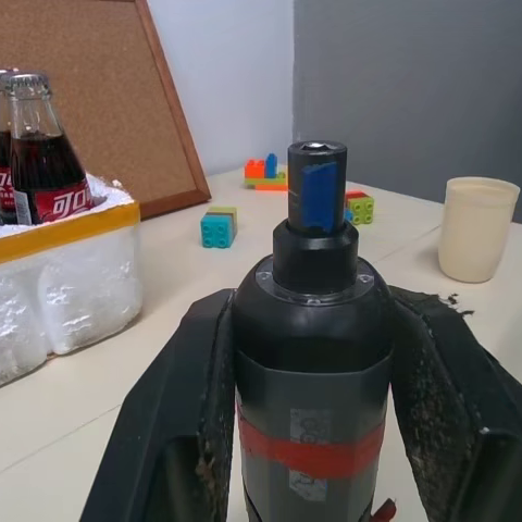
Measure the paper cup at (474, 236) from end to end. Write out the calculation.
Real size ~ 11.3 cm
Edges: (467, 282), (484, 179)
Apparent size = sqrt((484 - 467)**2 + (282 - 179)**2) = 104 px
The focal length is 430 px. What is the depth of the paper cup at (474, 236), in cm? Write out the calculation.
Distance from the camera = focal length * real size / apparent size = 430 * 11.3 / 104 = 46.7 cm
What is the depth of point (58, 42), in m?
0.608
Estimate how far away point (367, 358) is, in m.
0.078
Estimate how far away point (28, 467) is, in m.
0.272
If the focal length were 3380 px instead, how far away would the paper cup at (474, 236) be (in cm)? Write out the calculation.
Distance from the camera = focal length * real size / apparent size = 3380 * 11.3 / 104 = 367.2 cm
